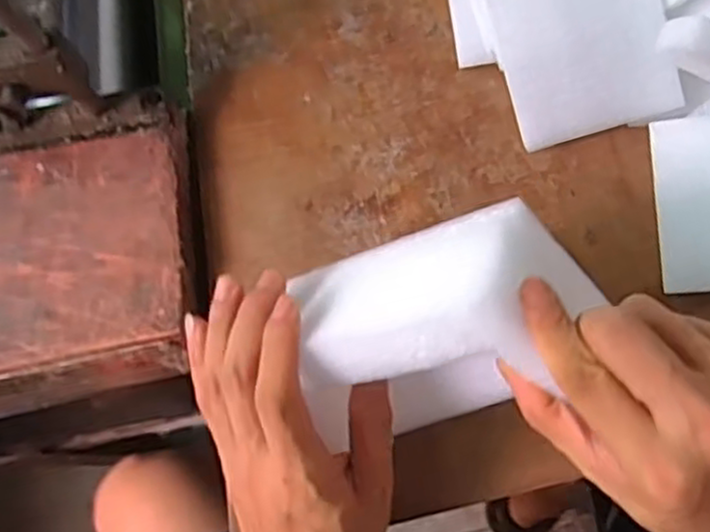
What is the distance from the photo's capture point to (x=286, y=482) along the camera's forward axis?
1.146 ft

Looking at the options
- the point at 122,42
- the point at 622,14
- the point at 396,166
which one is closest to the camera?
the point at 622,14

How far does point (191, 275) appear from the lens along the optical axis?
0.49 metres

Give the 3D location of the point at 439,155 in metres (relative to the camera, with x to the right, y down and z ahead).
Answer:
(0.058, -0.076, 0.495)

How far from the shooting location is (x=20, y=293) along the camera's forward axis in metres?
0.49

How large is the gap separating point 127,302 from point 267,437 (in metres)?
0.17

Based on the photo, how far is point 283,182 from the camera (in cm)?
51.0

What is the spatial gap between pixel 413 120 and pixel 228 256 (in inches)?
6.06

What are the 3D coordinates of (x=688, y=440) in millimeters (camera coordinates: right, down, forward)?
(115, 60, 248)

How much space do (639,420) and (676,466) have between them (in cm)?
2.0

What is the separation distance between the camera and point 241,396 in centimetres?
35.4

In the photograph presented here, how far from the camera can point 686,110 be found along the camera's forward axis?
448mm

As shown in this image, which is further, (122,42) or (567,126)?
(122,42)

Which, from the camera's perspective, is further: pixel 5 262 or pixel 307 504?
pixel 5 262

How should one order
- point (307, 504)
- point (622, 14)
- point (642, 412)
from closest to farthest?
point (642, 412), point (307, 504), point (622, 14)

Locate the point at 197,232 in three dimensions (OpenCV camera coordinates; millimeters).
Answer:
(-102, -25, 513)

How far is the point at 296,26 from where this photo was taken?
541 mm

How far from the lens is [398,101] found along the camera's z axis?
51.1cm

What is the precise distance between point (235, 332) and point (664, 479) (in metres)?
0.20

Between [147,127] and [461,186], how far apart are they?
21.4 cm

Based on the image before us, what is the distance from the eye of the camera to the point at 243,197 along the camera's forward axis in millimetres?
511

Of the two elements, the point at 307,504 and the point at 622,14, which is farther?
the point at 622,14

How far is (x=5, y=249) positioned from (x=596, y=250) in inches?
14.66
